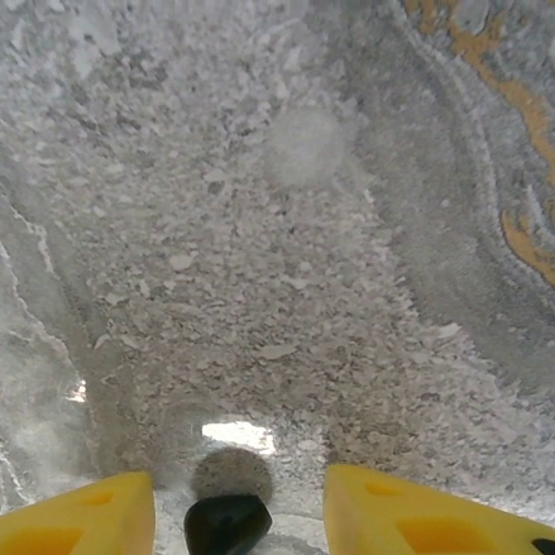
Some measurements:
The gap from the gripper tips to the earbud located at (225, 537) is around 9 mm.
